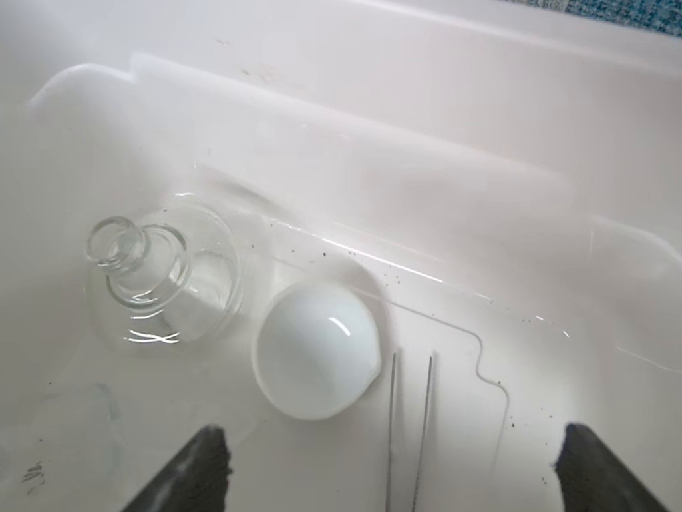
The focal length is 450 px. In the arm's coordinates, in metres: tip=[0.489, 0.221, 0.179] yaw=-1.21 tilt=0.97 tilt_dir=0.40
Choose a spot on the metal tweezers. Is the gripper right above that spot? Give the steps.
Metal tweezers: at (394, 352)
Where the gripper would land: (409, 463)
Gap right in the image ≈ -0.008 m
Gap up in the image ≈ 0.051 m
Image right, in the arm's axes = (cos(yaw), sin(yaw)) = (cos(-1.21), sin(-1.21)) = (0.353, -0.936)
Image up, in the arm's axes = (-sin(yaw), cos(yaw)) = (0.936, 0.353)
Move = gap right × image right + gap up × image up = -0.008 × (0.353, -0.936) + 0.051 × (0.936, 0.353) = (0.045, 0.025) m
Goal = tip + move = (0.489, 0.221) + (0.045, 0.025) = (0.534, 0.246) m
Length of the move = √(0.045² + 0.025²) = 0.051 m
Lined up (within 0.02 m)? 0.051 ≥ 0.02, so no
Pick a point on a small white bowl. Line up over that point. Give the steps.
Small white bowl: at (315, 355)
Where the gripper would land: (409, 463)
Gap right in the image ≈ -0.052 m
Gap up in the image ≈ 0.049 m
Image right, in the arm's axes = (cos(yaw), sin(yaw)) = (cos(-1.21), sin(-1.21)) = (0.353, -0.936)
Image up, in the arm's axes = (-sin(yaw), cos(yaw)) = (0.936, 0.353)
Move = gap right × image right + gap up × image up = -0.052 × (0.353, -0.936) + 0.049 × (0.936, 0.353) = (0.028, 0.066) m
Goal = tip + move = (0.489, 0.221) + (0.028, 0.066) = (0.517, 0.287) m
Length of the move = √(0.028² + 0.066²) = 0.072 m
Lined up already (within 0.02 m)? 0.072 ≥ 0.02, so no
